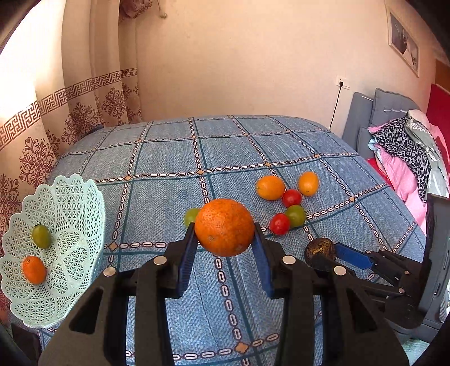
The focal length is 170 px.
<question>To shift a zoomed-in viewing window from the large orange at [224, 228] over to the green tomato at [296, 214], would the window move left or right?</question>
<answer>Right</answer>
<question>Suppose the picture is mirrored left-to-right. Is the large orange at [224, 228] then to the left or right of the green tomato at [296, 214]?</question>
<answer>Right</answer>
<question>Someone directly in front of the camera, looking back at it, wants to face the basket at [80, 197]. Should they turn right or left?</question>
<answer>Right</answer>
